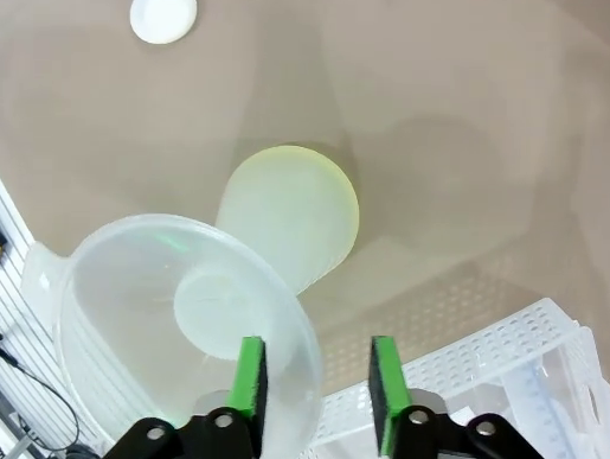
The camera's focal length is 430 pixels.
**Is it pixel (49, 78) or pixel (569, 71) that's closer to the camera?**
pixel (569, 71)

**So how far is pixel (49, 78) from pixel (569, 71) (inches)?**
17.2 inches

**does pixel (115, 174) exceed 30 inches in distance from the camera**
no

